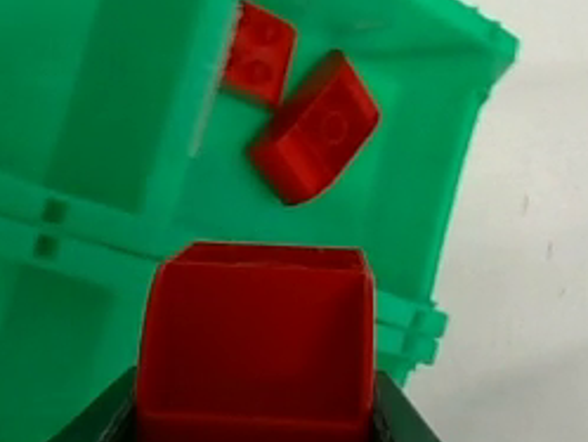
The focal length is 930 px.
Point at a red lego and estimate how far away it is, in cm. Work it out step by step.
Pixel: (253, 372)
Endpoints: (138, 382), (374, 395)
Apparent size = sqrt((374 - 138)^2 + (395 - 382)^2) = 236 px
Real size: about 3.1 cm
Depth = focal length * real size / apparent size = 930 * 3.1 / 236 = 12.2 cm
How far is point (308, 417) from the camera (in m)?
0.12
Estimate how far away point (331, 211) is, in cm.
40.7
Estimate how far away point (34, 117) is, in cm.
31.1
